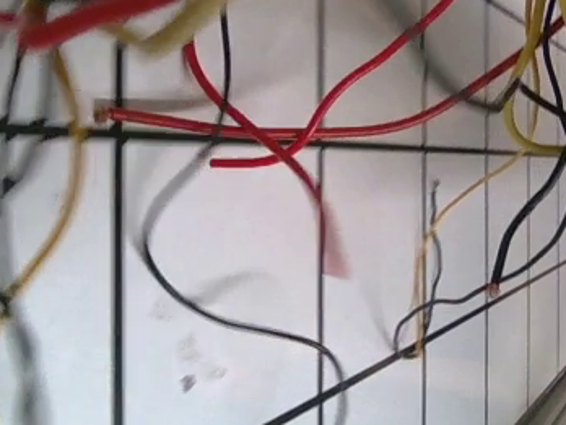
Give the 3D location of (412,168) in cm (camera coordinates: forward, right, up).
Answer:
(32.2, 6.5, 2.2)

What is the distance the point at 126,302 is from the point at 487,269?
299 mm

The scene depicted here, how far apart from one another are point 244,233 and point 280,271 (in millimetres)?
25

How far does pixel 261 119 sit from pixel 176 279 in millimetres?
64

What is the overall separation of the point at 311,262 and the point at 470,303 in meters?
0.18

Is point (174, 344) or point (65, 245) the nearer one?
point (65, 245)

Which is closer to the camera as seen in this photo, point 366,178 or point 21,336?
point 21,336

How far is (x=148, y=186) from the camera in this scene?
18.2 centimetres

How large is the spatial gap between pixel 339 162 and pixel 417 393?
141mm

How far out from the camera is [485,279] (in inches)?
16.42

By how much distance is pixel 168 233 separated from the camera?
0.19 metres

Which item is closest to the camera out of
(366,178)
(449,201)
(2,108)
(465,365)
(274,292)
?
(2,108)

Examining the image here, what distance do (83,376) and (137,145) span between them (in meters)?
0.06

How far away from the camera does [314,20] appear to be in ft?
0.81

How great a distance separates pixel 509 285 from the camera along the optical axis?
1.511 feet

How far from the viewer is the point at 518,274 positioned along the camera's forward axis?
1.528 ft

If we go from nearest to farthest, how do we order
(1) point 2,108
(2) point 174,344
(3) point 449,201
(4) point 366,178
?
(1) point 2,108 < (2) point 174,344 < (4) point 366,178 < (3) point 449,201

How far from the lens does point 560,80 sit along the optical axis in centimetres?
57.2

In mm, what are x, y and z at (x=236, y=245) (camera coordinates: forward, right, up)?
(214, -15, -10)

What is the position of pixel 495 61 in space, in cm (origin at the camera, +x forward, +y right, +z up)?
(42.2, 14.3, 10.2)

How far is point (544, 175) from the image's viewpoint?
529mm

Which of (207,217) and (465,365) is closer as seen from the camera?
(207,217)

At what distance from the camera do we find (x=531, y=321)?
512mm
